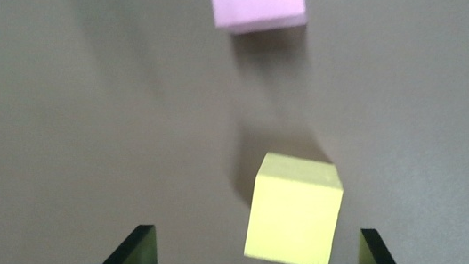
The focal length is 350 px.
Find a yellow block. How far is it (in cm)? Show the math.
Pixel: (297, 193)
Edge pixels: (252, 202), (336, 219)
Span in pixels = sqrt((336 - 252)**2 + (219 - 202)**2) = 86 px
True span ~ 5.8 cm
Depth = focal length * true span / span in pixels = 350 * 5.8 / 86 = 23.6 cm
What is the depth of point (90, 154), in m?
0.307
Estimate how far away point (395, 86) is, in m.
0.276
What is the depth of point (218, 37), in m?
0.284
